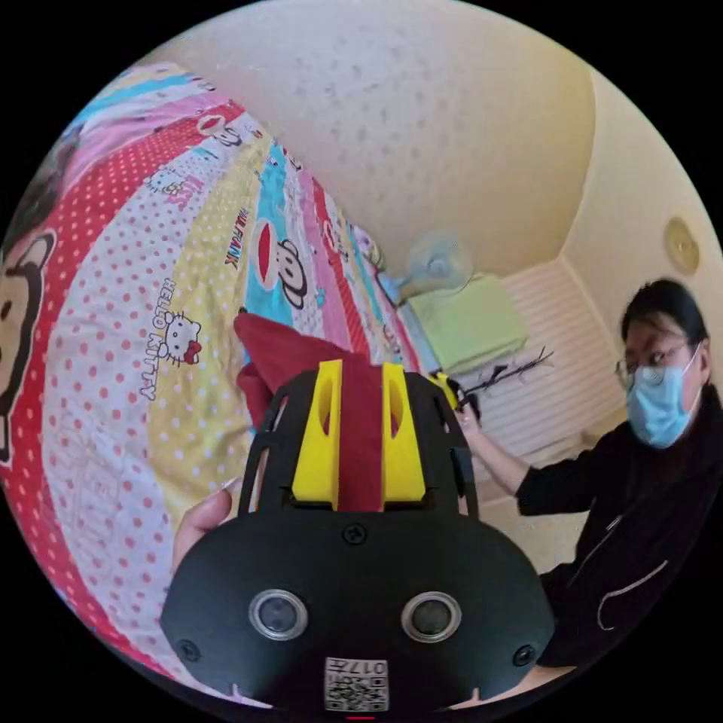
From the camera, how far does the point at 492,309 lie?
2067 mm

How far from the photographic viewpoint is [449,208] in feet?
4.172

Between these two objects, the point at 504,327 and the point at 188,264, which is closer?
the point at 188,264

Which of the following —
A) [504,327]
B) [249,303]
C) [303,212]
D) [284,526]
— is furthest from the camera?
[504,327]

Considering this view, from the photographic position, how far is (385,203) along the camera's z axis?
46.44 inches

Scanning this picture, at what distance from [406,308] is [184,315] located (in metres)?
2.388

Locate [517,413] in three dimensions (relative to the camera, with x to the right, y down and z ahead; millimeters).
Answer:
(1842, 529, 2127)

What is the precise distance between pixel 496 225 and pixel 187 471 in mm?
2374

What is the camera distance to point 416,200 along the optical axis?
1188 millimetres

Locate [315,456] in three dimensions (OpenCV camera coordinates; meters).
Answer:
(-0.018, 0.031, 0.073)

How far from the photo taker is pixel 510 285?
7.420 ft

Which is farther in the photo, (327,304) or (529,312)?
(529,312)

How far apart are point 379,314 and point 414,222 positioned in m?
0.970

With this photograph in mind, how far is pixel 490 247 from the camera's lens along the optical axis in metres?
1.743

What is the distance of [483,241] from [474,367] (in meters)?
1.341

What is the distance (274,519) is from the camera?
48 mm

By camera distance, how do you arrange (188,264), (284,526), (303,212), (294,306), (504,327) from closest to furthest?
(284,526)
(188,264)
(294,306)
(303,212)
(504,327)

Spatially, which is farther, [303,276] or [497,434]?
[497,434]

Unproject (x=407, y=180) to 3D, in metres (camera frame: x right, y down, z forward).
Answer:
(0.283, -1.214, 1.028)

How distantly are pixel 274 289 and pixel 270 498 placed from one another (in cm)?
38.8

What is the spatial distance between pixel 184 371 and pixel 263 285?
0.735 feet

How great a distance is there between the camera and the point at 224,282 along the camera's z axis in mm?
258

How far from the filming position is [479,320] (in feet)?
6.886
